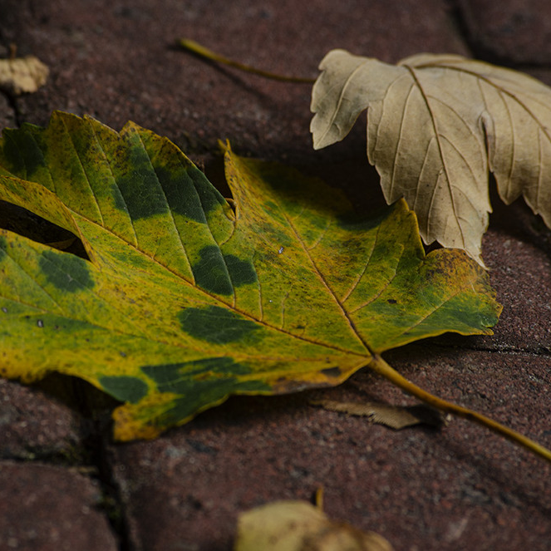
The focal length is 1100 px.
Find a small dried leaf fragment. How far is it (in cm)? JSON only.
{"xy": [463, 142], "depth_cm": 22.8}
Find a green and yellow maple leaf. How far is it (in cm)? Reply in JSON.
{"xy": [174, 277], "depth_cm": 20.4}
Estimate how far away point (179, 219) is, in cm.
21.0
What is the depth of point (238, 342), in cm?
19.5
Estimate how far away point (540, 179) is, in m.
0.235
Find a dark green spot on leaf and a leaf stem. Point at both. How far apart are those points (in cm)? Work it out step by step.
Dark green spot on leaf: at (215, 324), depth ≈ 19.8 cm
Leaf stem: at (238, 65), depth ≈ 27.8 cm
Gap across the image ≈ 6.2 cm
Depth gap = 27.8 − 19.8 = 8.0 cm
Straight-line distance = √(gap across the image² + depth gap²) = √(6.2² + 8.0²) = 10.1 cm
